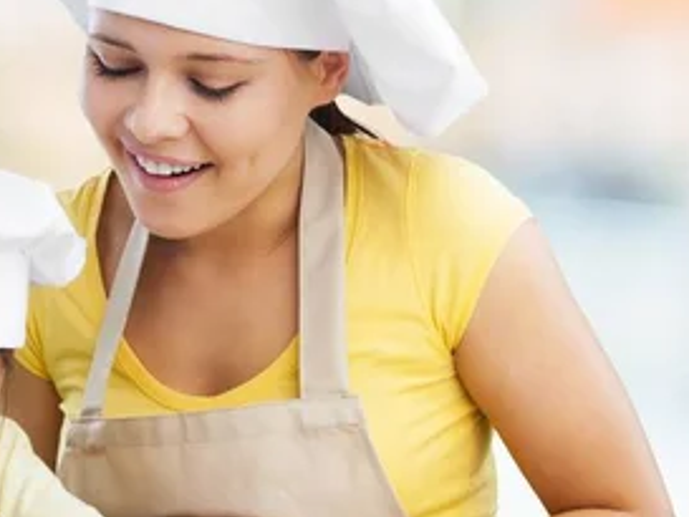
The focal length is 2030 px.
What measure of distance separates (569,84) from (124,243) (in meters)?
2.84

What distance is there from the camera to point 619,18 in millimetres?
4817

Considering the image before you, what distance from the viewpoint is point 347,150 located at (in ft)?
6.89

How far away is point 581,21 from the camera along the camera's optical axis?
4.79 metres

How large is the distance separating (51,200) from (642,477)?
0.64m

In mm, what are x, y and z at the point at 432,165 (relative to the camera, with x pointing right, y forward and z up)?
(89, 2054, 94)

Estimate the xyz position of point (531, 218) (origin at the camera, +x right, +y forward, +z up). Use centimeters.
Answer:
(18, 202, 4)

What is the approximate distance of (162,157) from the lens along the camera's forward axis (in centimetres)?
183

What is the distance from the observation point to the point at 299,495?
1895mm

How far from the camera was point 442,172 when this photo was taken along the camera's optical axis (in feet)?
6.70

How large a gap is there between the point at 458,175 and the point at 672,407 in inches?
121

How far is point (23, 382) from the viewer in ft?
6.90

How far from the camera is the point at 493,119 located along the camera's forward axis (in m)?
4.61

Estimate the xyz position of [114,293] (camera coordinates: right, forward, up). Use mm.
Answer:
(-228, 2007, -35)

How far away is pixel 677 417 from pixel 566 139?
763 mm

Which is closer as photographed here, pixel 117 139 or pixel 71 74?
pixel 117 139

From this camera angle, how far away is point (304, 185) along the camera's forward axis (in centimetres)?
203

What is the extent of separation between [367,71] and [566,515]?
46 cm

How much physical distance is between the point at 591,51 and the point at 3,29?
1400 mm

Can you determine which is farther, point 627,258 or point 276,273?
point 627,258

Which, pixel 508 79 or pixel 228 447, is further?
pixel 508 79
